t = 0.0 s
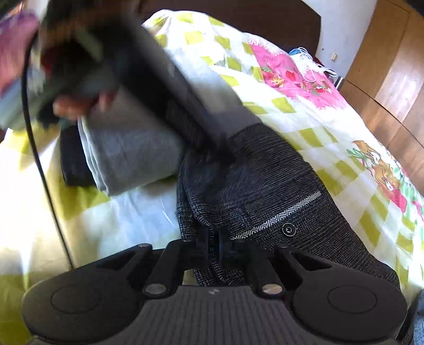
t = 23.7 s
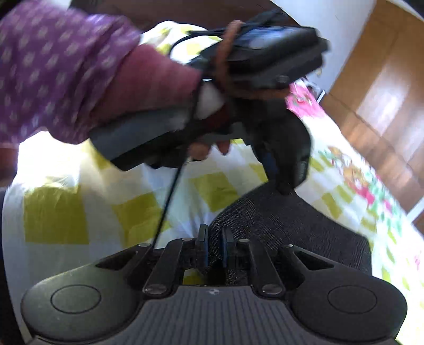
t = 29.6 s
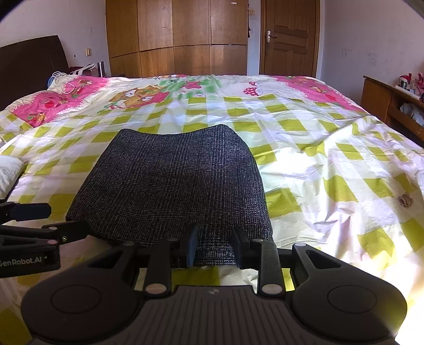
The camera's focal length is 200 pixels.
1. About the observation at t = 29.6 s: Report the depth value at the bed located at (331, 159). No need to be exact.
Depth: 310 mm.
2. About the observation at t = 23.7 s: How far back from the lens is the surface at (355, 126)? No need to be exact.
About 1760 mm.
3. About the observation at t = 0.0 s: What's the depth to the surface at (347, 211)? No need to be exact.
Roughly 249 mm.
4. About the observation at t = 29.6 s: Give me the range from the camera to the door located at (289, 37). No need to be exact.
I'd estimate 2115 mm.
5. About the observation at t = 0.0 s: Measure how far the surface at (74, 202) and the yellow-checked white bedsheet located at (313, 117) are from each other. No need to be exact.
~591 mm
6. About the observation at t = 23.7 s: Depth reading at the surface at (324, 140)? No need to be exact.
The depth is 731 mm.
